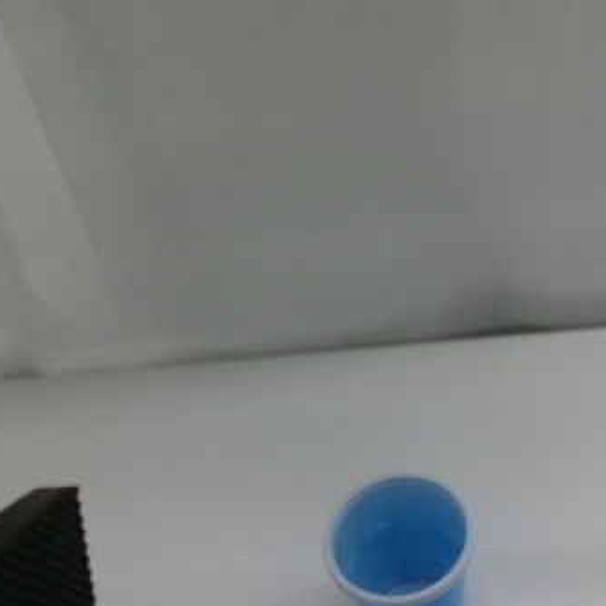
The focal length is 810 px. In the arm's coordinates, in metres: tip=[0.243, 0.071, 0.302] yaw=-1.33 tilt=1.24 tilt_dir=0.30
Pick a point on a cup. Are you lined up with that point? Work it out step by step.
Cup: pixel (398, 543)
Where the gripper would land if it went straight down: below the picture
Offset right in the picture ≈ -0.022 m
Offset up in the picture ≈ 0.192 m
Picture right, in the arm's axes = (cos(yaw), sin(yaw)) = (cos(-1.33), sin(-1.33)) = (0.238, -0.971)
Picture up, in the arm's axes = (-sin(yaw), cos(yaw)) = (0.971, 0.238)
Move = offset right * picture right + offset up * picture up = -0.022 * (0.238, -0.971) + 0.192 * (0.971, 0.238) = (0.181, 0.067) m
New position = tip + move = (0.243, 0.071) + (0.181, 0.067) = (0.424, 0.138) m
Distance to move = sqrt(0.181^2 + 0.067^2) = 0.193 m
Lined up (within 0.02 m)? 0.193 >= 0.02, so no
